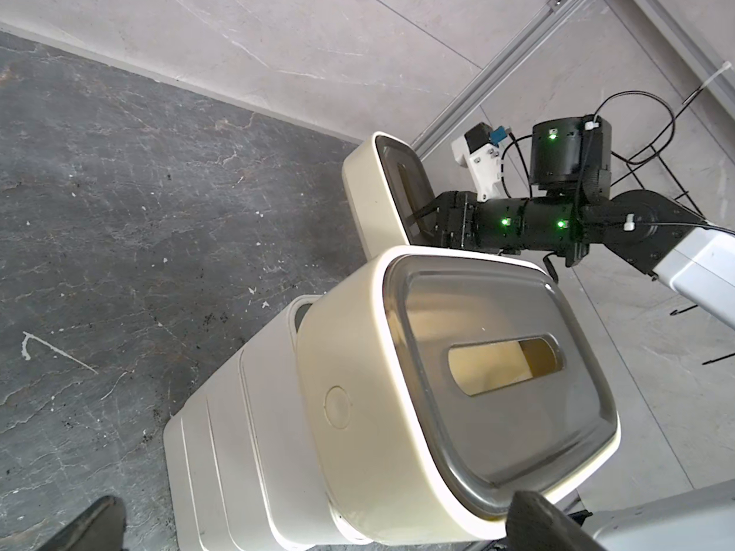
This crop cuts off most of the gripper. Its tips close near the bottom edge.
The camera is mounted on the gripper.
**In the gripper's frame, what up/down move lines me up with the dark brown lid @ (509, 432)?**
For the arm to point straight at the dark brown lid @ (509, 432), its up/down shift in the end effector's frame is 3.6 cm down.

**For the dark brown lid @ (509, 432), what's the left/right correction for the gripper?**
Probably 8.2 cm to the right.

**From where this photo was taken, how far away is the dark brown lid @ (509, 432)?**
The dark brown lid @ (509, 432) sits about 17.0 cm away.

